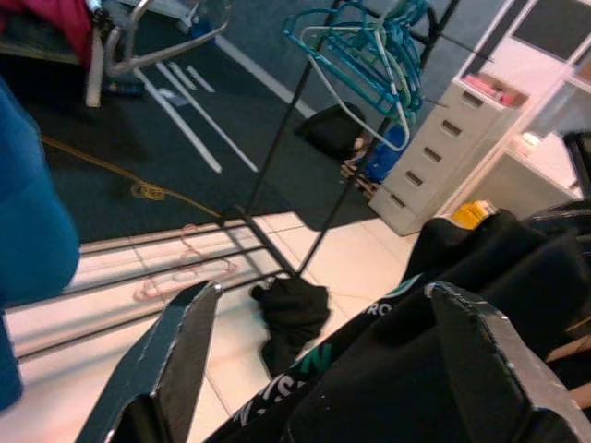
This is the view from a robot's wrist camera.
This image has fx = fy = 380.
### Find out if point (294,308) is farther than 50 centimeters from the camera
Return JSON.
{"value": true}

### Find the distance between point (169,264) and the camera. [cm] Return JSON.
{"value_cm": 114.4}

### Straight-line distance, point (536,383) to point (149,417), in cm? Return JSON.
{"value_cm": 7.2}

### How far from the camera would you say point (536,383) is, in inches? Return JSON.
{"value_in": 2.8}

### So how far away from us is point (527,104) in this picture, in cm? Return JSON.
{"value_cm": 175.6}

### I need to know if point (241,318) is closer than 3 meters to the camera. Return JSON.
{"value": true}

